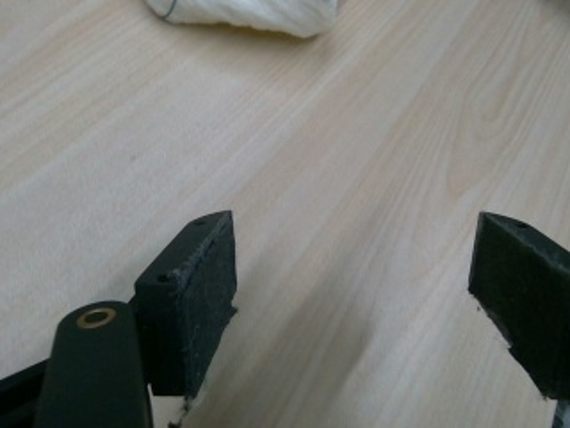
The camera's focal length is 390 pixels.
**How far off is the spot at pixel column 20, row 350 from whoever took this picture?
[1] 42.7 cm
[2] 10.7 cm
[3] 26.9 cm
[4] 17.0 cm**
[2] 10.7 cm

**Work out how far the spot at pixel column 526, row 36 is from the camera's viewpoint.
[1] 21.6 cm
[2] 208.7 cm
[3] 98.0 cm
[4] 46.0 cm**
[1] 21.6 cm

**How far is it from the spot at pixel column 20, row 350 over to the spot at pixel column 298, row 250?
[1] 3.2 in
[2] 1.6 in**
[1] 3.2 in

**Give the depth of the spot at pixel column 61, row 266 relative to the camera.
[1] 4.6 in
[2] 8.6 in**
[1] 4.6 in

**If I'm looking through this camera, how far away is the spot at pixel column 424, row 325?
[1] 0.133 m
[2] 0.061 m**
[1] 0.133 m

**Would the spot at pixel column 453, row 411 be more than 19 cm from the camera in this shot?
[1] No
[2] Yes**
[1] No

